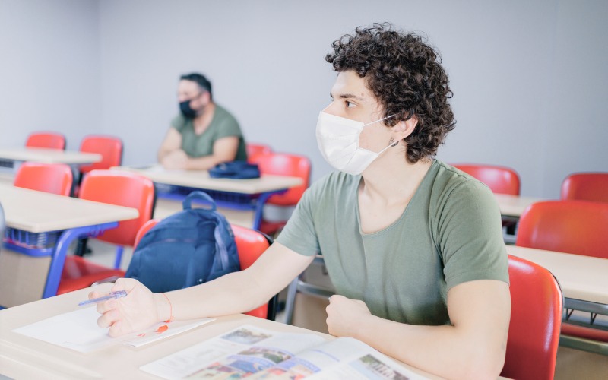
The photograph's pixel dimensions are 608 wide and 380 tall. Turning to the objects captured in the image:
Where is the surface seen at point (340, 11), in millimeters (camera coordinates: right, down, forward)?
(327, -1590, 5000)

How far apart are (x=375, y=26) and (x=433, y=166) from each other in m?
0.36

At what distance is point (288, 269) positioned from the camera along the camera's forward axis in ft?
4.55

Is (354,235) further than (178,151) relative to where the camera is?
No

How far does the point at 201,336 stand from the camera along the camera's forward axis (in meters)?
1.13

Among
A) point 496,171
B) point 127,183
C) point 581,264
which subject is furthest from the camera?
point 496,171

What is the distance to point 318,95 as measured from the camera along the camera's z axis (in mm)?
5230

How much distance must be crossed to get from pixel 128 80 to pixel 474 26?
3.94 m

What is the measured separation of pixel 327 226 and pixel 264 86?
4.34 metres

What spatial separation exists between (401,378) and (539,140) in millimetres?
3696

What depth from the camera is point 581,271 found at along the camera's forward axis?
170cm

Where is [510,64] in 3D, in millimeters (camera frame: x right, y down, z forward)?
(1565, -948, 4270)

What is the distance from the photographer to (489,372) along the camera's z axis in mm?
987

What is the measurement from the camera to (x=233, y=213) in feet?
10.9

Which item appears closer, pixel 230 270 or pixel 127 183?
pixel 230 270

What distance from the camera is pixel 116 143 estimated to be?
5.19m

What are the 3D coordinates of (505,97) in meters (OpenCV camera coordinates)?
(1.54, -0.71, 4.30)

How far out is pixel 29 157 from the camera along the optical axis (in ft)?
14.9

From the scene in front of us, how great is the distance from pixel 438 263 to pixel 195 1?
5.36m

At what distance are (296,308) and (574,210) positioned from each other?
1.05 meters

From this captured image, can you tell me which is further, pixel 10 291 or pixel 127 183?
pixel 127 183

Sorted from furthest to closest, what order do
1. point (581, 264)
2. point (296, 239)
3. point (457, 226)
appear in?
point (581, 264), point (296, 239), point (457, 226)

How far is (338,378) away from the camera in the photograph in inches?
34.7
